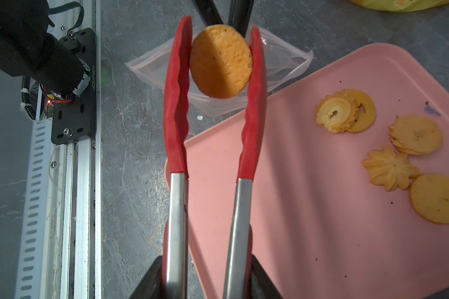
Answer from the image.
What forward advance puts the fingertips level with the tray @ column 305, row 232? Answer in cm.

~8.3 centimeters

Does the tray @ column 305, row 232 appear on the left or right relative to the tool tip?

right

